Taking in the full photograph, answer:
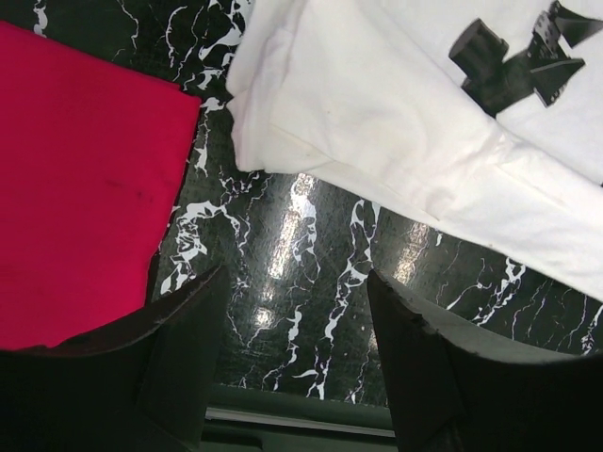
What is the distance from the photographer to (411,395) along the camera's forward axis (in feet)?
0.309

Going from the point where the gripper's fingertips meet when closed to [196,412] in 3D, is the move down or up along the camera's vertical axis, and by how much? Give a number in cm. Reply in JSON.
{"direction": "down", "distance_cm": 3.5}

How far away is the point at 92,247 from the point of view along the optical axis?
25.3 cm

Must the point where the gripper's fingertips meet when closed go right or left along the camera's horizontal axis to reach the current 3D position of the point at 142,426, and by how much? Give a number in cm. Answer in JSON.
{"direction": "left", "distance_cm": 3.0}

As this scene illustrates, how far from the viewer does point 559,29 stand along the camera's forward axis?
0.296 metres

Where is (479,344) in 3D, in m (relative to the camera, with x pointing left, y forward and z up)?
(-0.036, 0.074, -0.023)

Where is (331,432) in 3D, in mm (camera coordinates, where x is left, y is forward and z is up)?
(-28, 366, -204)

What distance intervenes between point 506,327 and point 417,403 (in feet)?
1.113

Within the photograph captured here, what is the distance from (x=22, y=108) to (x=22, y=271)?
0.351ft

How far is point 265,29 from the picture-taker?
0.790 feet

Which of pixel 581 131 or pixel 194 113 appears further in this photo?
pixel 581 131

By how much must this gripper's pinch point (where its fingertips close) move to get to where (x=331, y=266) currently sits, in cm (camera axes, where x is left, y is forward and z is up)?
(-2.6, 16.7, -1.3)

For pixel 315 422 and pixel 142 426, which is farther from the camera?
pixel 315 422

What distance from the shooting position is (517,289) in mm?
360

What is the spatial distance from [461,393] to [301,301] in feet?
0.850

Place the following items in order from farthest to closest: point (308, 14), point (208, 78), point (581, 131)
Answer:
point (581, 131) → point (208, 78) → point (308, 14)

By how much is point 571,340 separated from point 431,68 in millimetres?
332

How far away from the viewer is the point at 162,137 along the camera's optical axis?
24.7 centimetres

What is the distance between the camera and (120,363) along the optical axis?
0.062 m

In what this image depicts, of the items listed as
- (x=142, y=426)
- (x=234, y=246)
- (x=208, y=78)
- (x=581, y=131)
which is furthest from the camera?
(x=581, y=131)

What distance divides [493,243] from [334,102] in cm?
18.7

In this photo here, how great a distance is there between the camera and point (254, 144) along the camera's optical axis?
0.250 m

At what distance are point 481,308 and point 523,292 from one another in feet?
0.153

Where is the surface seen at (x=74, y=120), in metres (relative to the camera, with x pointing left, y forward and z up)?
(0.147, 0.234, 0.070)

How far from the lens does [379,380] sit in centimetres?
35.9

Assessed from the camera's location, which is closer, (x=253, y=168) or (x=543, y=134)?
(x=253, y=168)

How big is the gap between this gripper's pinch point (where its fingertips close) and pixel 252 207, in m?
0.150
